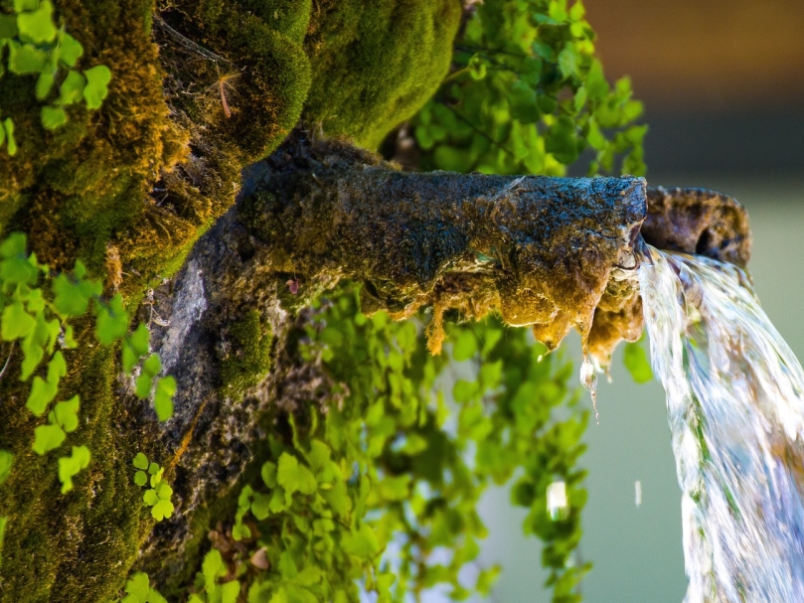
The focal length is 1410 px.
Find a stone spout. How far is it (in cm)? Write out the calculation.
Location: (399, 275)
Edge pixels: (127, 389), (727, 199)
Size in pixels = sqrt((727 - 127)**2 + (389 - 199)**2) = 629 px
Actual size ~ 30.0 cm
Depth = focal length * actual size / size in pixels = 1410 * 30.0 / 629 = 67.2 cm
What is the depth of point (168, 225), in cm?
59.3
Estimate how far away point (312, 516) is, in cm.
76.4
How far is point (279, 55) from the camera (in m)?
0.624
